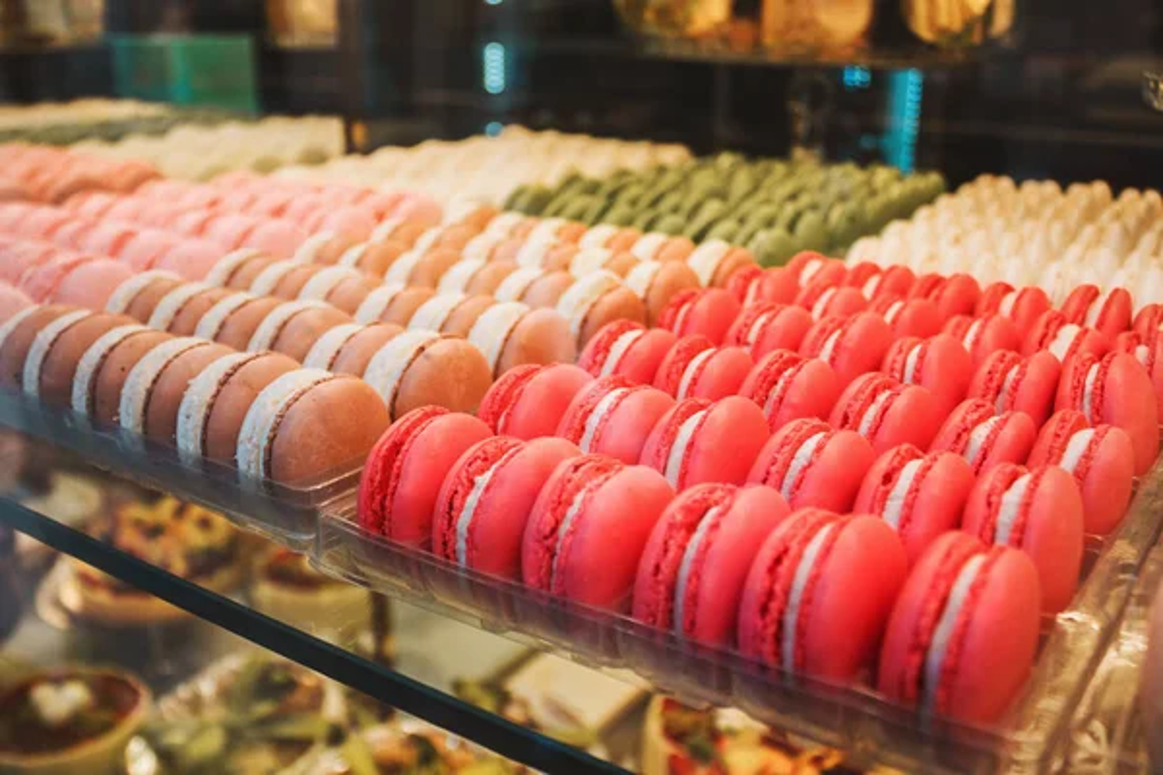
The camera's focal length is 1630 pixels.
Query: Say the depth of the macaron at <962, 630>. Measure in cm. Tell me briefly.
Result: It's 39.7 centimeters away.
Query: Is the surface at <355, 407> at less than 22 centimeters from the camera? Yes or no?
Result: No.
Query: Which is closer to where the photo was taken from, the surface at <256, 599> or the pink macaron at <820, 593>? Tell me briefly.
Result: The closer one is the pink macaron at <820, 593>.
